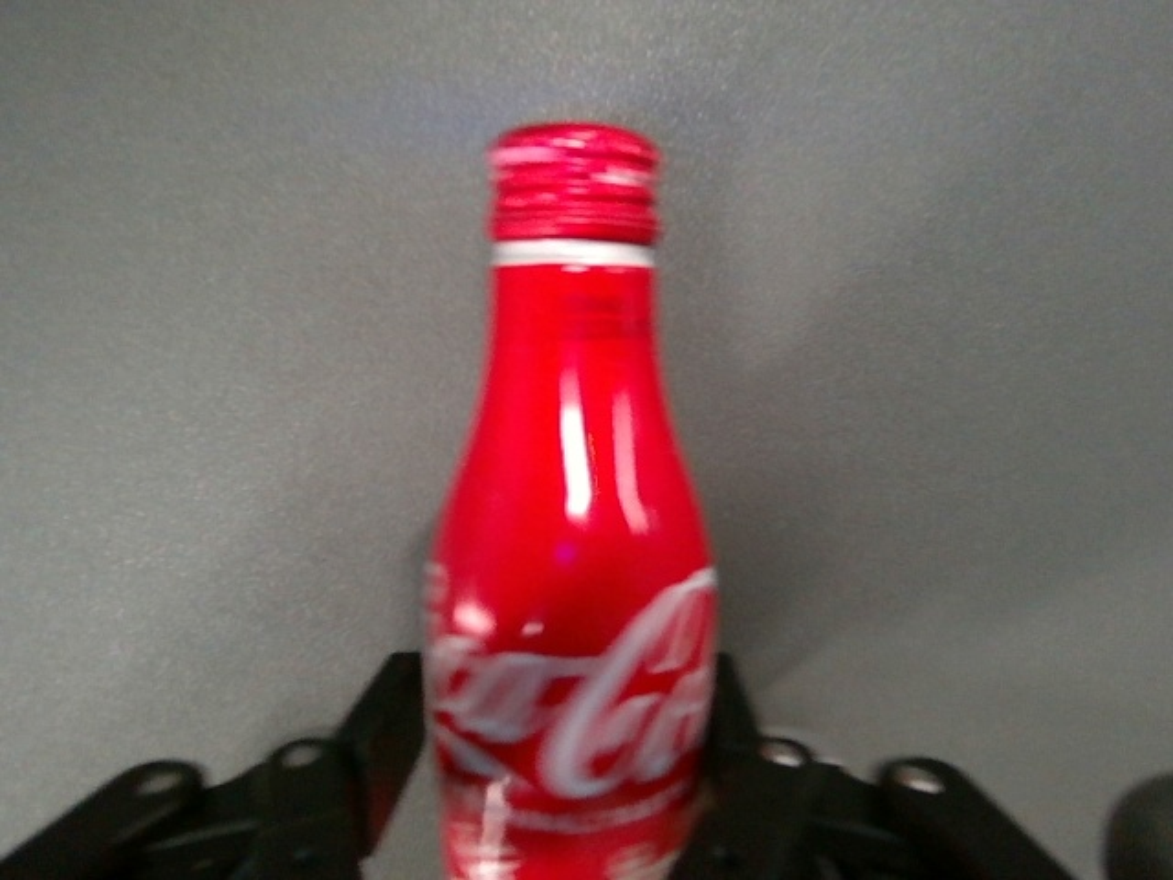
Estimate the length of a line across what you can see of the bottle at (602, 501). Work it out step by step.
Physical size ≈ 4.4 cm
Edge pixels: (448, 501), (693, 501)
Size in the image = 693 − 448 = 245 px
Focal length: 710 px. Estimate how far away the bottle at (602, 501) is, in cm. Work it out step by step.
Distance from the camera = focal length × physical size / size in the image = 710 × 4.4 / 245 = 12.8 cm
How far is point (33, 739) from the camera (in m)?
0.156
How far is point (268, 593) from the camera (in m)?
0.152
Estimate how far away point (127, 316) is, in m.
0.141
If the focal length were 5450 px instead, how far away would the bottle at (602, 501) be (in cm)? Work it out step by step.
Distance from the camera = focal length × physical size / size in the image = 5450 × 4.4 / 245 = 97.9 cm
